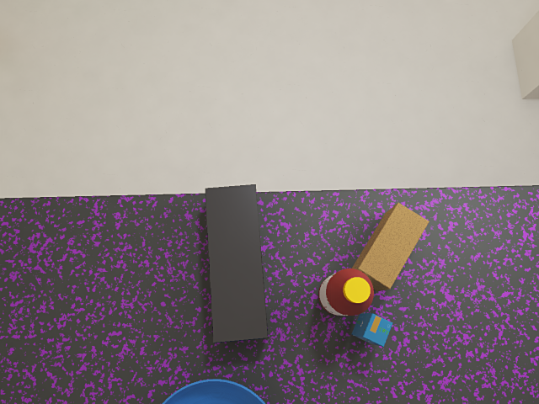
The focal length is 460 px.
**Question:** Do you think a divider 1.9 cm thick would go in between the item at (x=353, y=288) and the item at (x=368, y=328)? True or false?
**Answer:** false

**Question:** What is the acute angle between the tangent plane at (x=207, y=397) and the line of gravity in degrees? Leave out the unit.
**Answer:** 54

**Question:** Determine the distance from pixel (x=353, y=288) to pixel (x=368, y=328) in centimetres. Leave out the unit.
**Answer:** 8.7

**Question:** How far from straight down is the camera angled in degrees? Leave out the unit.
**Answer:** 14

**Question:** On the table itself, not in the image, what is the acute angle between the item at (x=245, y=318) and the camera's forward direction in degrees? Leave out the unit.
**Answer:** 8

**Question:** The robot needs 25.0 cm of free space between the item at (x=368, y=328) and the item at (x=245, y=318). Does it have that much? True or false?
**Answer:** false

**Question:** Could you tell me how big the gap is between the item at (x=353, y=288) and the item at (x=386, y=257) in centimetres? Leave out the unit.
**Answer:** 0.7

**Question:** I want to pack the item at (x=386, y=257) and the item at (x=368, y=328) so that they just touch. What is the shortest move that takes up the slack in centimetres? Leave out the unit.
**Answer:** 4.0

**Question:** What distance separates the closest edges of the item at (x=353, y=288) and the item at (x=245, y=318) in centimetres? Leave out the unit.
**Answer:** 8.0

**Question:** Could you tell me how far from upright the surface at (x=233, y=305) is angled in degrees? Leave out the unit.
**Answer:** 90

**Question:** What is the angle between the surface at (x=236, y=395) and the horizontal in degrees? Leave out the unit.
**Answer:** 43

